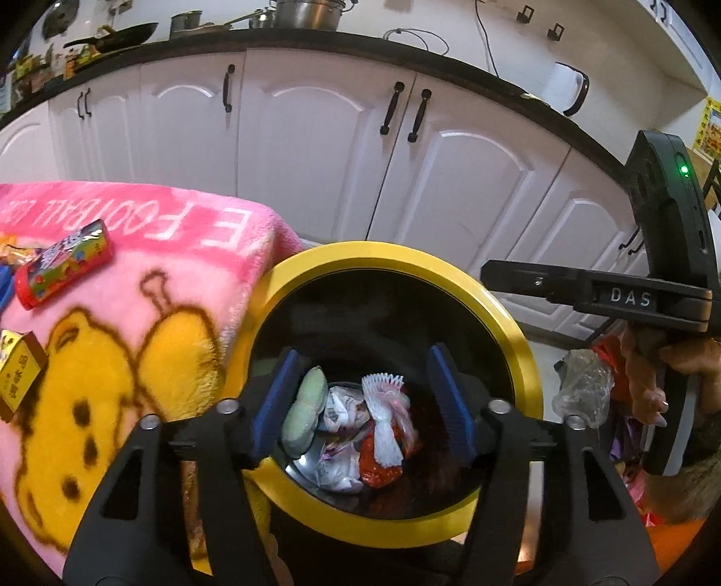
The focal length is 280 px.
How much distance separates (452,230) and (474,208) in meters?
0.087

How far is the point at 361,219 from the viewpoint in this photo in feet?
2.344

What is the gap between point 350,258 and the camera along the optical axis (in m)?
0.271

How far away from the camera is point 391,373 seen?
0.399 metres

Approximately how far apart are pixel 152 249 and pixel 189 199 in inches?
2.76

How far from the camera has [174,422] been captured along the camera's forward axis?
0.226 ft

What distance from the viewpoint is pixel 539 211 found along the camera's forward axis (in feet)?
1.921

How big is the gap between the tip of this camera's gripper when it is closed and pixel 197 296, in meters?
0.100

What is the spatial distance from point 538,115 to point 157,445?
69.3cm

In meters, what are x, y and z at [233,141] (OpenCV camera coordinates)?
(-0.328, -0.375, 0.593)

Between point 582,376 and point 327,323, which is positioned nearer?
point 327,323

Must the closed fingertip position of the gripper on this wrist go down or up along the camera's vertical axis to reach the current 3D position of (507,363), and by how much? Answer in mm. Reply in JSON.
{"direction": "down", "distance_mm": 41}

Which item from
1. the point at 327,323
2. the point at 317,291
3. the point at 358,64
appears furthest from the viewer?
the point at 358,64

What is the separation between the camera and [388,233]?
28.76 inches

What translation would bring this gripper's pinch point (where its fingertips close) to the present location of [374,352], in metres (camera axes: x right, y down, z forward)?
(0.019, 0.058, 0.252)

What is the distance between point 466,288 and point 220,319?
23.5 centimetres

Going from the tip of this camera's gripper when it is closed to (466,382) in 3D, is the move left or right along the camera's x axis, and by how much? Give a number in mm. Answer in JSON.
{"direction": "right", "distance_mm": 37}

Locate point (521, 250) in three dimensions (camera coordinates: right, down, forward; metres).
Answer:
(0.451, -0.100, 0.681)

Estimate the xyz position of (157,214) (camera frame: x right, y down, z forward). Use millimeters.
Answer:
(-169, -60, 181)

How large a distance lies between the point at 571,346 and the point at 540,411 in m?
1.098

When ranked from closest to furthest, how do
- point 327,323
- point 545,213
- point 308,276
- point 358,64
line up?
point 308,276 → point 327,323 → point 358,64 → point 545,213

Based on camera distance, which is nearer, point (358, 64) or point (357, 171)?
point (358, 64)

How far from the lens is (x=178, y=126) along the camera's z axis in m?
0.561

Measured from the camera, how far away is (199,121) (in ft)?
1.810

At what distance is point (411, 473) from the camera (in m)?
0.321

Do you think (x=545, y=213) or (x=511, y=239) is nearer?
(x=545, y=213)

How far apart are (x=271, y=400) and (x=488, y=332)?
245 millimetres
